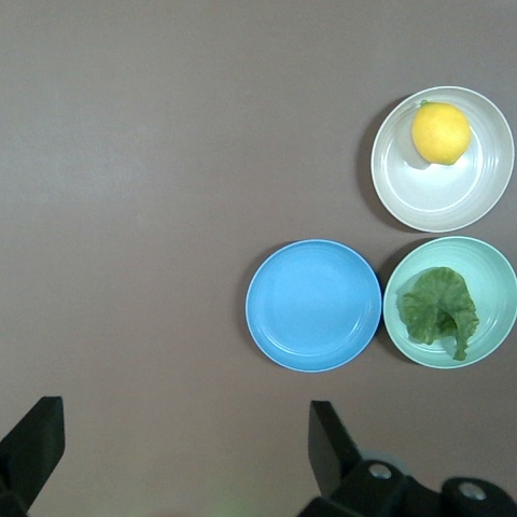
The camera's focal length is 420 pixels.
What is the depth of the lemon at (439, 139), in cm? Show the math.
Physical span ~ 7.5 cm
Edge pixels: (436, 163), (446, 104)
Span in the image = sqrt((446 - 436)**2 + (163 - 104)**2) = 60 px
Distance = focal length * physical span / span in the image = 420 * 7.5 / 60 = 52.5 cm
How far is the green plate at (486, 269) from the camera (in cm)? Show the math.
Physical span ~ 19.6 cm
Edge pixels: (451, 237), (451, 367)
Span in the image = 367 - 237 = 130 px
Distance = focal length * physical span / span in the image = 420 * 19.6 / 130 = 63.3 cm
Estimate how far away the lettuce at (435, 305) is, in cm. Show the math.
Physical span ~ 10.7 cm
Edge pixels: (408, 292), (476, 325)
Span in the image = sqrt((476 - 408)**2 + (325 - 292)**2) = 76 px
Distance = focal length * physical span / span in the image = 420 * 10.7 / 76 = 59.1 cm
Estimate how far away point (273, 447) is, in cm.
66.3
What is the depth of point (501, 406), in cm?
64.8
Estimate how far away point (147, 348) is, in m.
0.642
